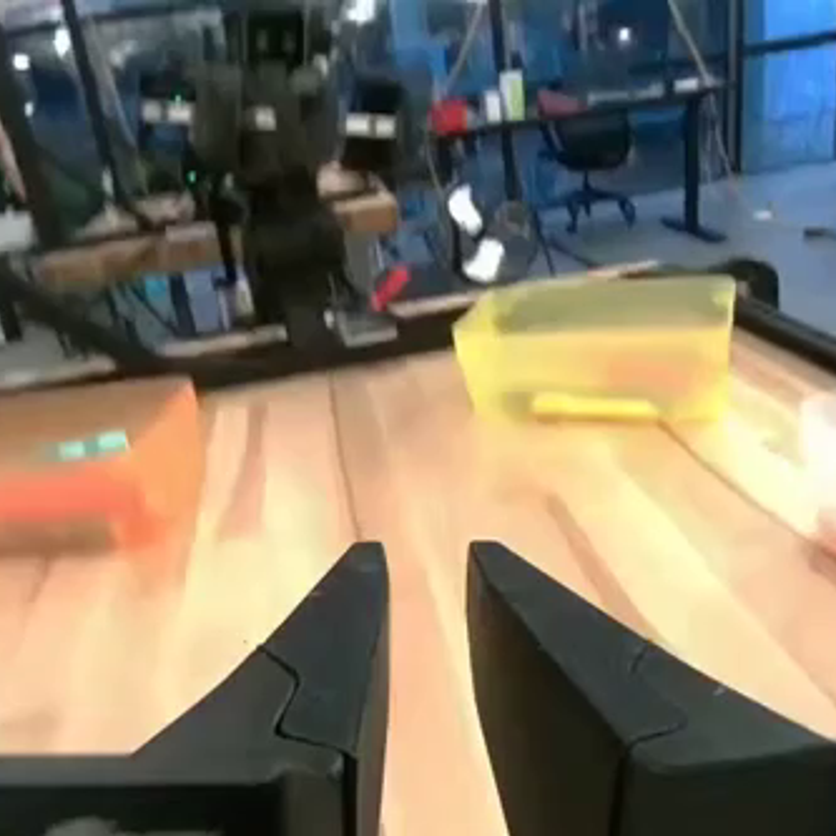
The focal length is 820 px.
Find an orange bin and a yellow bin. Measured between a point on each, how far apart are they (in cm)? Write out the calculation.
Orange bin: pixel (56, 468), depth: about 48.5 cm
Yellow bin: pixel (593, 347), depth: about 54.2 cm
Offset in the image plane: about 34.4 cm
Depth offset = 54.2 - 48.5 = 5.7 cm
Straight-line distance = sqrt(offset in the image plane^2 + depth offset^2) = sqrt(34.4^2 + 5.7^2) = 34.9 cm
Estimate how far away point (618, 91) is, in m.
4.584
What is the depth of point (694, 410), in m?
0.538
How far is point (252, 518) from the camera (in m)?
0.515
